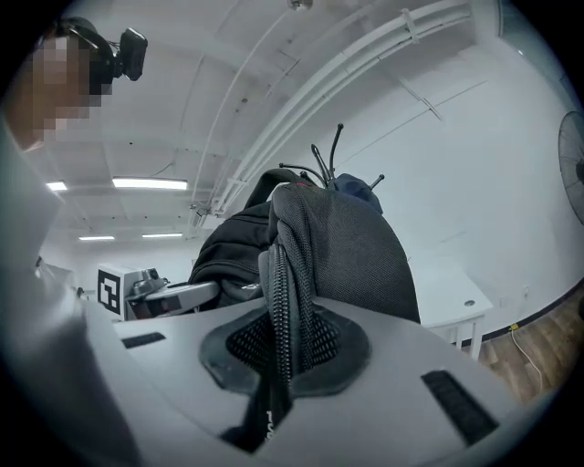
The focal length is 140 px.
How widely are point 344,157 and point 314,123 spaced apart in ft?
2.411

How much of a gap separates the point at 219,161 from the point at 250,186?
2.719 feet

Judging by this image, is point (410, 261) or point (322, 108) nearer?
point (410, 261)

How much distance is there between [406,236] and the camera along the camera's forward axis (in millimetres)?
1000

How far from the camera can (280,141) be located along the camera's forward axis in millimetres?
1528

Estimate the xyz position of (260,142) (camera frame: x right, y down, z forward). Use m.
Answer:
(-0.384, -1.059, 1.468)

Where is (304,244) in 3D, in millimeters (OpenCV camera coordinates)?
(10, 11, 111)

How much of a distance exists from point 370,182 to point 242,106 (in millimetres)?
2205

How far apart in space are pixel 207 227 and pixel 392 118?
4514mm

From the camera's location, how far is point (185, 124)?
1.508 metres

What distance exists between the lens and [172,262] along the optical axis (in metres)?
3.807

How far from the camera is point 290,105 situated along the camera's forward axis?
1.089 metres

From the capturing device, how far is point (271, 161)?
2.248 metres

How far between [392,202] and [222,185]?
3112mm

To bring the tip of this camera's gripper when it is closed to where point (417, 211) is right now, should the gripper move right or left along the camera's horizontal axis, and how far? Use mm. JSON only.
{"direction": "right", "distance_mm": 1058}

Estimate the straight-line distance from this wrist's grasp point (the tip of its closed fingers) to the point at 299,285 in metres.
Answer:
0.022

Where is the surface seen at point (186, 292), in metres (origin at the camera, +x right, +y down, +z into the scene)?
(-0.128, 0.074, 0.134)

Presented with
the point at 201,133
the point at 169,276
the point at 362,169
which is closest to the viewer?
the point at 362,169

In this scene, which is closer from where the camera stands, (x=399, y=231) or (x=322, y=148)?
(x=399, y=231)

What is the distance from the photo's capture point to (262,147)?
1610 mm

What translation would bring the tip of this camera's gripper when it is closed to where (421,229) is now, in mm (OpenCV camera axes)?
(1082, -66, 801)

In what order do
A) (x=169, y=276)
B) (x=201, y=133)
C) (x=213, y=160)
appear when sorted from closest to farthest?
(x=201, y=133), (x=213, y=160), (x=169, y=276)

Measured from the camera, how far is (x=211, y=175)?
2690 mm

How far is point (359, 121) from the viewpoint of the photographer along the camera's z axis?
1170 mm

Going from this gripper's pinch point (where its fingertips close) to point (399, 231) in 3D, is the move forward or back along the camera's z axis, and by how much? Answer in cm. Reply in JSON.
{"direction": "forward", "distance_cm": 93.7}

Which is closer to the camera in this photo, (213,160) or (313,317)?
(313,317)

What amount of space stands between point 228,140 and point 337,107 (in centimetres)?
190.4
